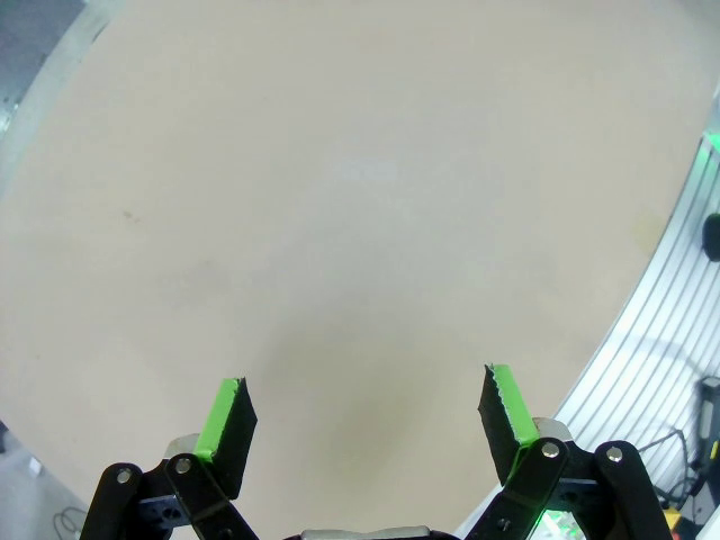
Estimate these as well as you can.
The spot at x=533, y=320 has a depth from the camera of 34.6 centimeters.
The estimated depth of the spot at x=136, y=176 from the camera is 33.0 centimeters.
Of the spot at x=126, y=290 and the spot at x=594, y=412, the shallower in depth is the spot at x=126, y=290.
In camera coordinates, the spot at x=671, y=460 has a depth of 50.6 centimeters.
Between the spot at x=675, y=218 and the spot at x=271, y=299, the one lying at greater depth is the spot at x=675, y=218.
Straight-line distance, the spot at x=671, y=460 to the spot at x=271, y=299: 70.5 centimeters.
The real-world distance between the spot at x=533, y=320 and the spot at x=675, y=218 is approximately 36.4 centimeters.
